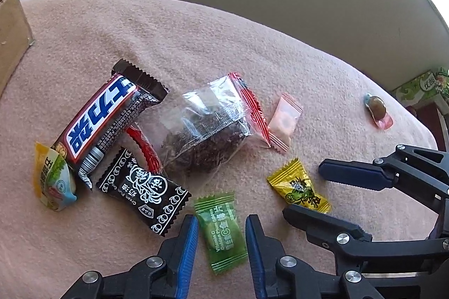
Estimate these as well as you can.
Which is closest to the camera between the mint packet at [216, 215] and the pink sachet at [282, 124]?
mint packet

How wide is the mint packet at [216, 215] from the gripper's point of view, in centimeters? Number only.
2.2

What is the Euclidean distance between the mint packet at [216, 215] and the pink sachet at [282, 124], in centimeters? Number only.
8.0

